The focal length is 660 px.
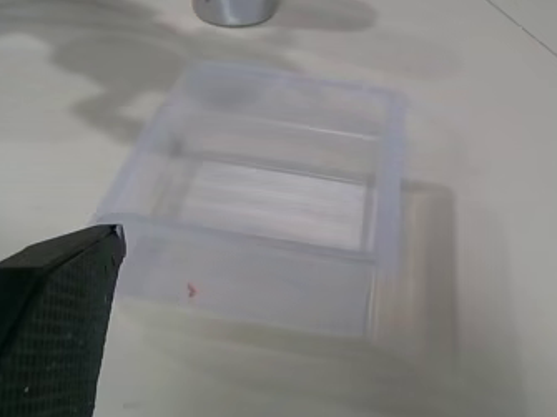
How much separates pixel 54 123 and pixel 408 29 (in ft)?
0.758

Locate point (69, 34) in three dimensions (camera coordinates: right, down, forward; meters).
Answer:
(-0.126, -0.105, 0.393)

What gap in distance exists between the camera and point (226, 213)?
0.942ft

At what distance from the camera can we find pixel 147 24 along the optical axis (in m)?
0.407

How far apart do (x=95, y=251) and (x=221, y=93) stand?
273mm

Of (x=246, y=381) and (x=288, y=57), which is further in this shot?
(x=288, y=57)

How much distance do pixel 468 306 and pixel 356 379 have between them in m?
0.057

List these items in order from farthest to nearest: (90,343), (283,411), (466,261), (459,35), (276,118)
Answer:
(459,35)
(276,118)
(466,261)
(283,411)
(90,343)

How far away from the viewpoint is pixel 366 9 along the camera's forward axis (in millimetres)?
440

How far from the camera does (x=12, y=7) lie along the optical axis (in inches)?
16.19

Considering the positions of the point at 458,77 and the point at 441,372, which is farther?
the point at 458,77

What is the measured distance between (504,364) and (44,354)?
0.198 metres

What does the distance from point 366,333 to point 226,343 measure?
0.169 ft

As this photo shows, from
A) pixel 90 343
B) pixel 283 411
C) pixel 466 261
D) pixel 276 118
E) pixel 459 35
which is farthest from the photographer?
pixel 459 35

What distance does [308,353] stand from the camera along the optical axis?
9.33 inches

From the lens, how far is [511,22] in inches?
17.30

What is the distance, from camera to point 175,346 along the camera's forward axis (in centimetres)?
23.6

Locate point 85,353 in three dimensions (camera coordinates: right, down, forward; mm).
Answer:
(-25, 19, 86)

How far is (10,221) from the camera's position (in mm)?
279

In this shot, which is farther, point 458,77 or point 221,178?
point 458,77

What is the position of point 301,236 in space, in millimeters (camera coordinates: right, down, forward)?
(10, 12, 279)

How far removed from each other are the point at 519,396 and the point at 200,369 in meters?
0.111

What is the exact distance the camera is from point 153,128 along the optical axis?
12.88 inches
